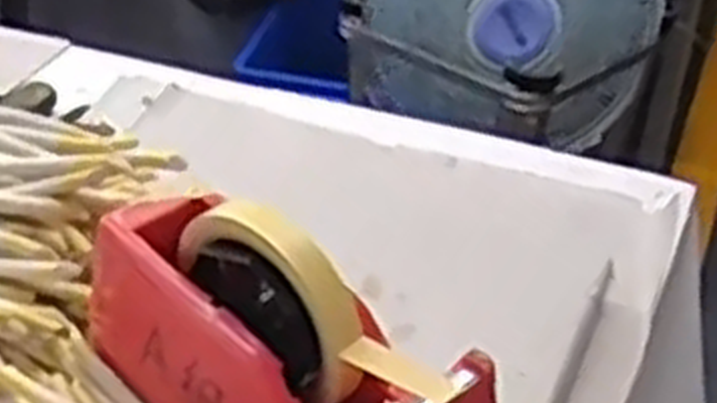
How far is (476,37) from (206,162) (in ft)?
2.857

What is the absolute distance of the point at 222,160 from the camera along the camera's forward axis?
872 millimetres

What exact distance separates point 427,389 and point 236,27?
1757 mm

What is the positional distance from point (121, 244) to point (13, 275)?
3.38 inches

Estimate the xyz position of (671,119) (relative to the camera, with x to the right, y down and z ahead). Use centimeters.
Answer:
(43.9, -11.3, 190.9)

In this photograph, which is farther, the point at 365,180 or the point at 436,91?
the point at 436,91

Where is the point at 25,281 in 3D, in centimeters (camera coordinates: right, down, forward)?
(-16.2, 3.8, 62.2)

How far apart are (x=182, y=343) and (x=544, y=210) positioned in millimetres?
344

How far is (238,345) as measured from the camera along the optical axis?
0.530 metres

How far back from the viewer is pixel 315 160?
86.4cm

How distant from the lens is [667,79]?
1.848 metres

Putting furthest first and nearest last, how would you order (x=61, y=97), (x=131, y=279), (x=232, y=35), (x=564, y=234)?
1. (x=232, y=35)
2. (x=61, y=97)
3. (x=564, y=234)
4. (x=131, y=279)

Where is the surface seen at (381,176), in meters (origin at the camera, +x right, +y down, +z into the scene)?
(0.015, -0.016, 0.855)

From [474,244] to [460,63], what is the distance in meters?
0.840

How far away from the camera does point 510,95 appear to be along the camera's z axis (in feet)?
5.381

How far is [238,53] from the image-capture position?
2.176m

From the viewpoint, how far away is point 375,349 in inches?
20.57

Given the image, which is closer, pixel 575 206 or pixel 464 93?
pixel 575 206

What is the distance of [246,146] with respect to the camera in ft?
2.867

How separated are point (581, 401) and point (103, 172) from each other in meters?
0.300

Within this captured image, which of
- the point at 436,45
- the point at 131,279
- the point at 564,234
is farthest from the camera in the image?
the point at 436,45

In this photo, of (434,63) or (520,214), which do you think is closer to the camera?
(520,214)

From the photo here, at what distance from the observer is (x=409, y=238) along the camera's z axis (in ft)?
2.777
